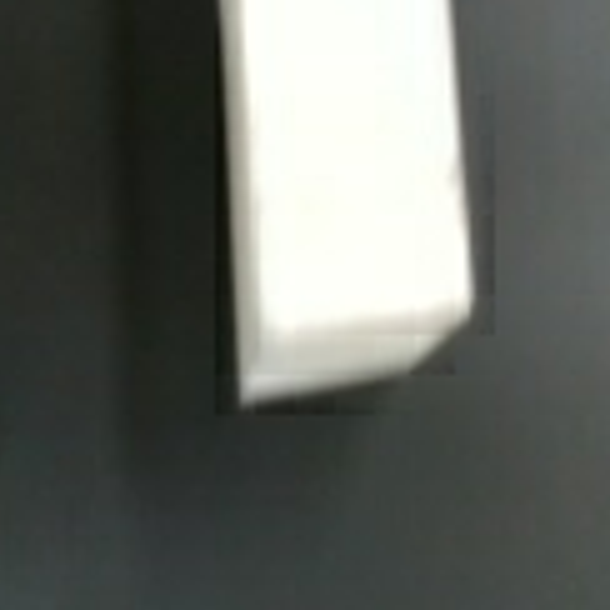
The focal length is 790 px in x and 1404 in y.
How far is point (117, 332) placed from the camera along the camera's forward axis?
133 mm

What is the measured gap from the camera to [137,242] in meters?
0.135

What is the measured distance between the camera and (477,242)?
145mm

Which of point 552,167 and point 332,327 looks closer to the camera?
point 332,327

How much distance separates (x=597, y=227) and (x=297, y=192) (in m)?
0.069

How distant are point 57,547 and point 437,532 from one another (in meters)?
0.064

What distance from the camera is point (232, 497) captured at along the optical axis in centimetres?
13.4

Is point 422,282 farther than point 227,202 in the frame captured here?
No

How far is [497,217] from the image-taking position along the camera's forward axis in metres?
0.146

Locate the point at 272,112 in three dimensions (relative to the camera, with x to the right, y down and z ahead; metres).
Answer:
(-0.004, -0.015, 0.108)

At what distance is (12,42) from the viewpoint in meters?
0.135

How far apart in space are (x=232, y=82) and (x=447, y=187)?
36 mm

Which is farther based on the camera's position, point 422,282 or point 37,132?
point 37,132

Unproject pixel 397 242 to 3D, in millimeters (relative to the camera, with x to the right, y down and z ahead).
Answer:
(13, -5, 108)

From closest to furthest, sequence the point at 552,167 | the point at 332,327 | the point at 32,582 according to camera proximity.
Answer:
the point at 332,327 < the point at 32,582 < the point at 552,167

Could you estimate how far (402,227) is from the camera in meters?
0.109

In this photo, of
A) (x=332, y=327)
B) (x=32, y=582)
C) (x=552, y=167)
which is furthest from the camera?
(x=552, y=167)

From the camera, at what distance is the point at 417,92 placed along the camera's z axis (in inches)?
4.38

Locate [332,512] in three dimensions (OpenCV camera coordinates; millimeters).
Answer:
(5, 20, 136)

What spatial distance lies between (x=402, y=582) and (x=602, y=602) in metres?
0.037

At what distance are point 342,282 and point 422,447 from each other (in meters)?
0.040

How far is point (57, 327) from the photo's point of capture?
13.1cm
